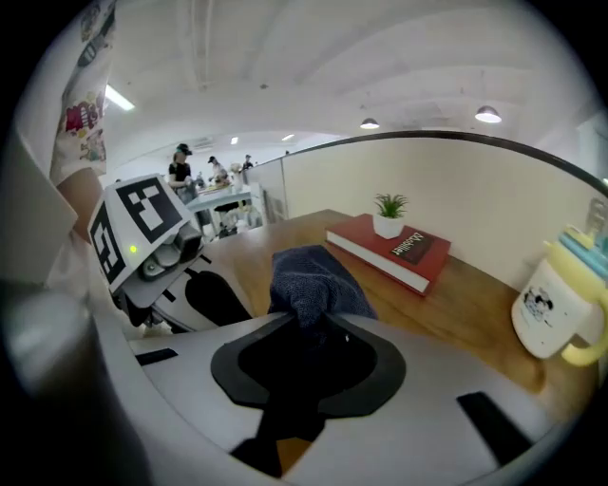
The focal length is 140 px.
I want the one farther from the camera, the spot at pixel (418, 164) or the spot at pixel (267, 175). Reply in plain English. The farther one is the spot at pixel (267, 175).
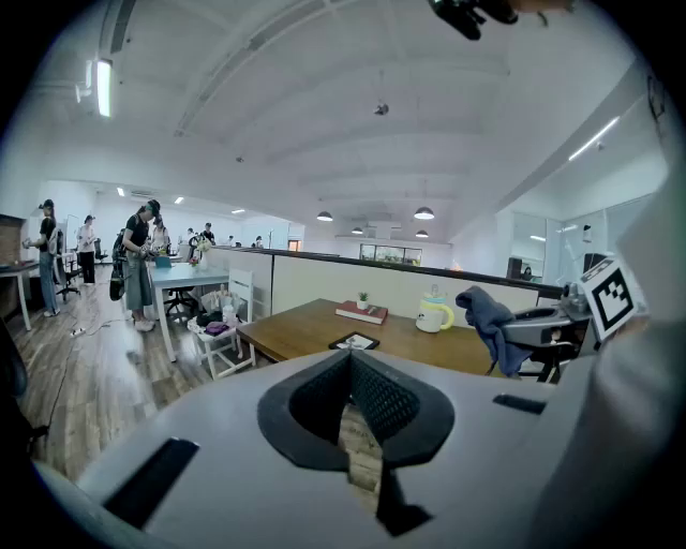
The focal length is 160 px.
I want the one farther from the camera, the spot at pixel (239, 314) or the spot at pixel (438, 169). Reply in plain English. The farther one is the spot at pixel (438, 169).
